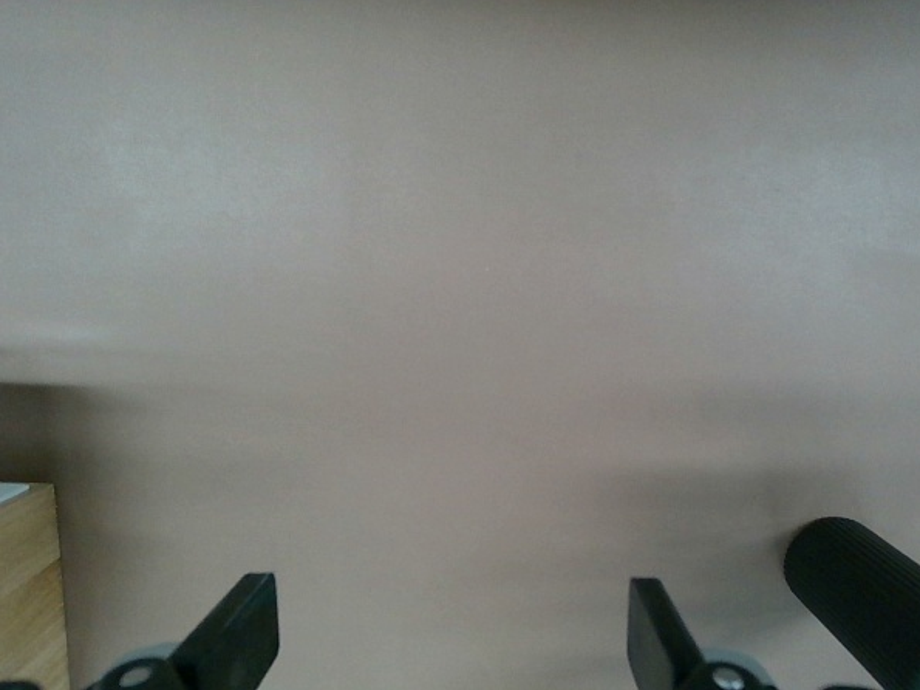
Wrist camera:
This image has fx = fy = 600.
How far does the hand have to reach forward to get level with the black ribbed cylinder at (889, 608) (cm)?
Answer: 27.4
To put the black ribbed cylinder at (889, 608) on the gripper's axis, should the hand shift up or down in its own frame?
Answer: down
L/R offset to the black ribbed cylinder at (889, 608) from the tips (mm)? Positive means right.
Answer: 315
